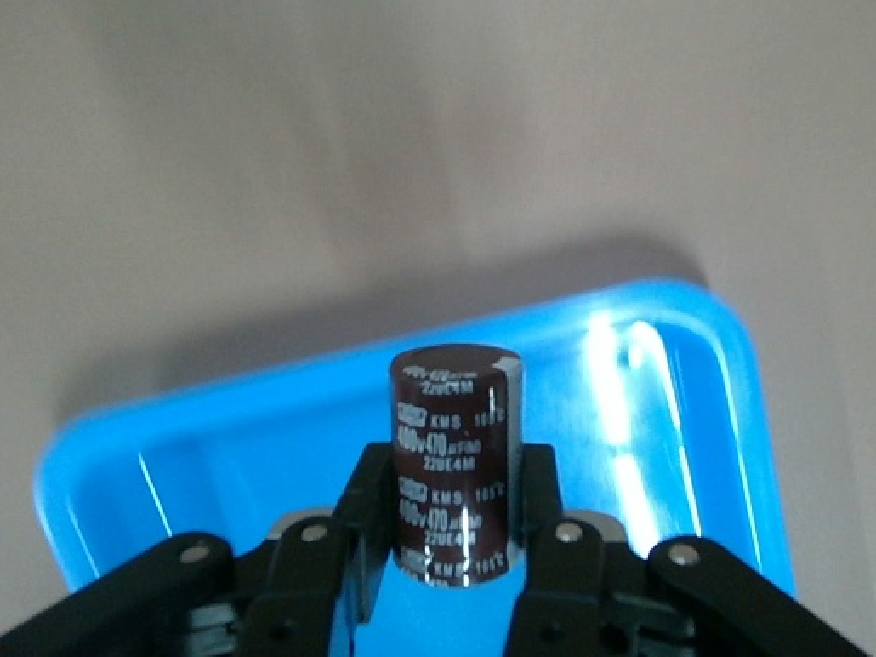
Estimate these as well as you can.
If you measured the electrolytic capacitor with a tape, what would you get along its longest side? Use inches. Roughly is fine. Format: JSON
Answer:
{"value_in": 2}
Am I right that the electrolytic capacitor is wider than 2 inches? Format: JSON
Answer:
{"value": false}
ok so the electrolytic capacitor and the blue tray, which one is further away from the camera in this shot
Format: JSON
Answer:
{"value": "blue tray"}
